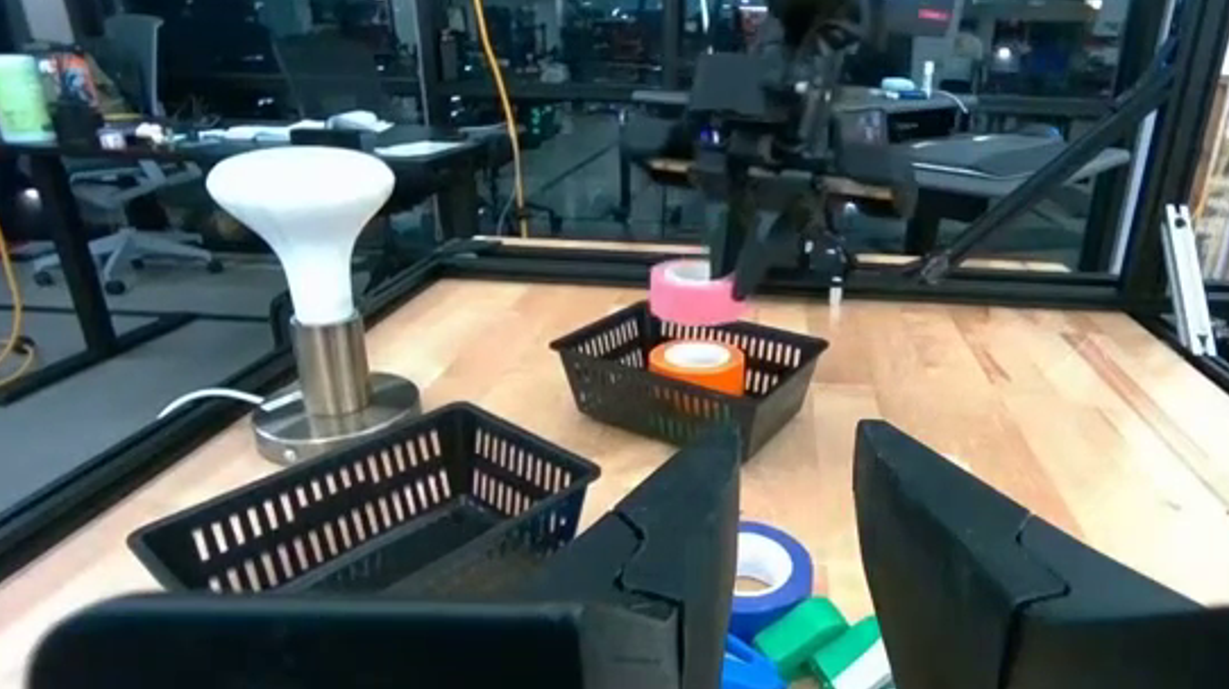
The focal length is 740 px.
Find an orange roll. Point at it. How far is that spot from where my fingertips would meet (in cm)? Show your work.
Where the fingertips would meet: at (793, 455), depth ~ 11.0 cm
Orange roll: at (697, 361), depth ~ 49.4 cm
Ahead = object depth - fingertip depth = 49.4 - 11.0 = 38.4 cm
Right of the fingertips ~ -2.9 cm
Down from the fingertips ~ 0.4 cm
Straight-line distance = sqrt(ahead**2 + right**2 + down**2) = sqrt(38.4**2 + (-2.9)**2 + 0.4**2) = 38.5 cm
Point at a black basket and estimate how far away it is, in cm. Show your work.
Pixel: (665, 409)
Edge pixels: (559, 352), (801, 402)
Size in the image = sqrt((801 - 559)**2 + (402 - 352)**2) = 247 px
Physical size ~ 16.5 cm
Distance = focal length * physical size / size in the image = 740 * 16.5 / 247 = 49.4 cm
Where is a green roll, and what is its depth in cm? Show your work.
Pixel: (801, 633)
Edge pixels: (771, 660), (831, 605)
Size in the image = sqrt((831 - 771)**2 + (660 - 605)**2) = 81 px
Physical size ~ 3.5 cm
Distance = focal length * physical size / size in the image = 740 * 3.5 / 81 = 32.0 cm
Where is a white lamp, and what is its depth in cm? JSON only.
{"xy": [302, 193], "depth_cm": 39.6}
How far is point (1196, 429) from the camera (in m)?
0.518
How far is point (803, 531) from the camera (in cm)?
39.8
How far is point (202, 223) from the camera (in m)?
3.456
